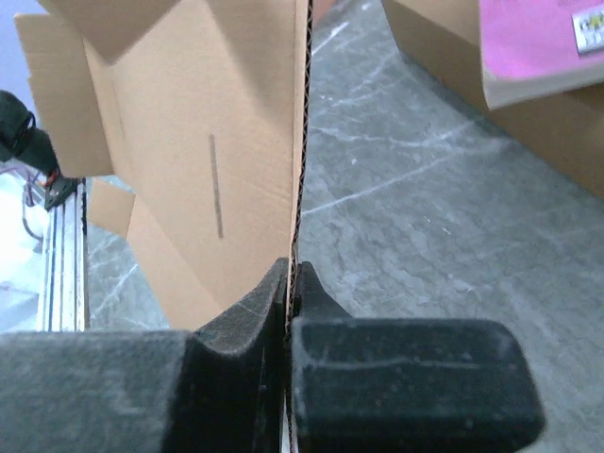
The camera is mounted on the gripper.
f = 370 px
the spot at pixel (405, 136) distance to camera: 30 cm
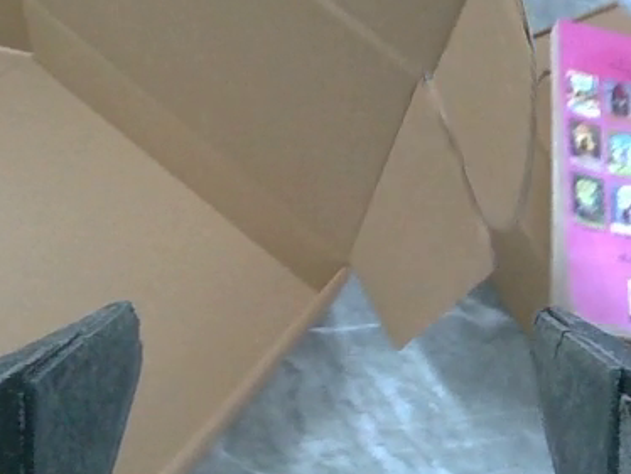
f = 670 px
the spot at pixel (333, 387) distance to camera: 39 cm
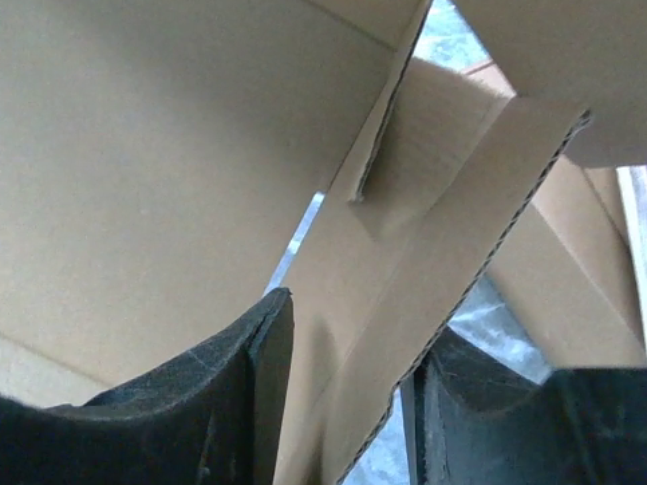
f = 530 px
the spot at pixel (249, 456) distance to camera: 10 cm
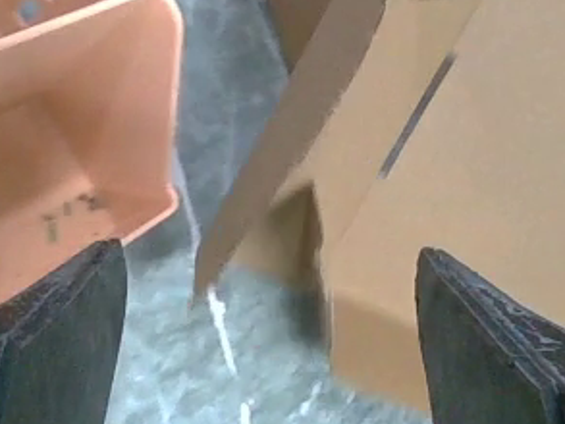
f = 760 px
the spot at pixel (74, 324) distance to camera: 11 cm
